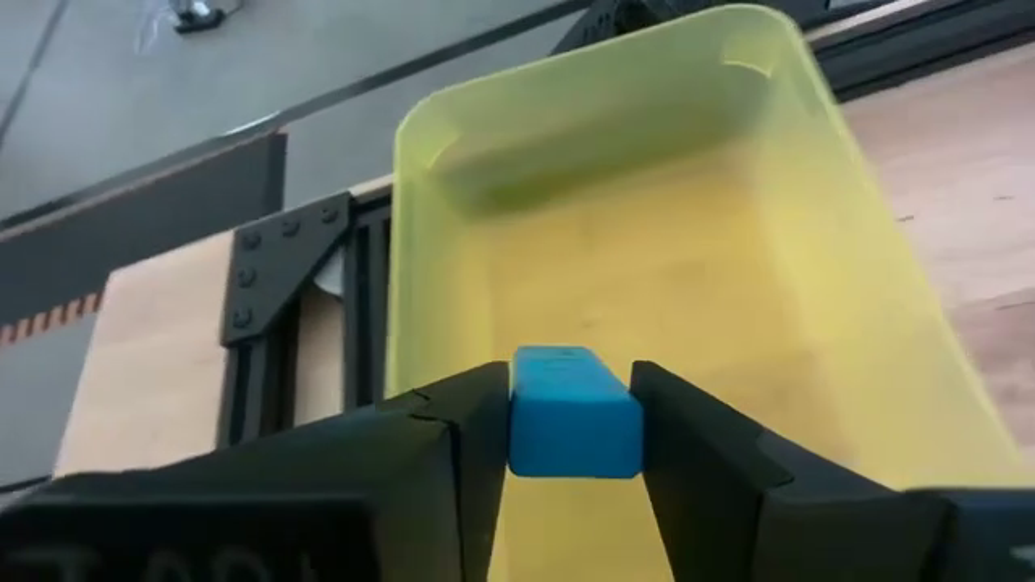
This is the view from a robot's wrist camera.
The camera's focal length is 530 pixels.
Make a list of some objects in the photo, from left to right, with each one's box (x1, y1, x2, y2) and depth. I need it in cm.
black metal frame: [217, 186, 391, 448]; 23.9 cm
black metal frame: [220, 0, 1035, 445]; 20.7 cm
yellow plastic bin: [387, 6, 1029, 582]; 21.6 cm

